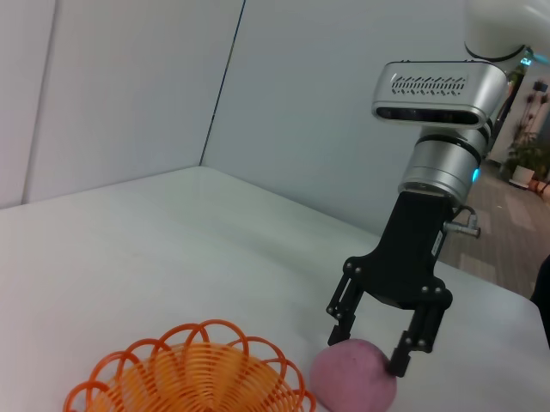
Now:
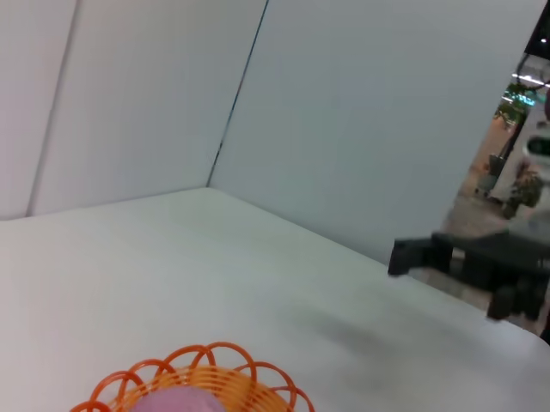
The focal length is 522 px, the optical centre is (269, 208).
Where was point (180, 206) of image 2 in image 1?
[173, 186]
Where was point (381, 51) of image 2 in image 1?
[366, 24]
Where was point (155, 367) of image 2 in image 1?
[151, 346]
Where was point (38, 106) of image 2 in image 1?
[25, 96]
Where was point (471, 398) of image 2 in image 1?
[458, 362]
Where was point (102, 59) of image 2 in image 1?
[87, 45]
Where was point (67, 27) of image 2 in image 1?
[49, 15]
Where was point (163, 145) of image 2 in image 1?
[153, 127]
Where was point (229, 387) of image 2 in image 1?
[222, 361]
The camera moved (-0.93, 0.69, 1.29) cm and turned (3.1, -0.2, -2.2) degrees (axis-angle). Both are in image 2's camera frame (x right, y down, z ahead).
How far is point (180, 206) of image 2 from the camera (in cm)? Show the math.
In image 1: (173, 186)
Lens distortion: small
Without the rotation = (173, 186) rotated by (-3.1, 0.2, 2.2) degrees = (175, 211)
Disparity in x = 175 - 180 = -5 px, too small to triangulate
Depth by eye: about 74.6 cm
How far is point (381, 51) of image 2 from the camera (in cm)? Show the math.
In image 1: (366, 24)
Lens distortion: small
Without the rotation = (366, 24) rotated by (-3.1, 0.2, 2.2) degrees = (373, 59)
Disparity in x = 373 - 381 = -8 px, too small to triangulate
Depth by eye: about 76.4 cm
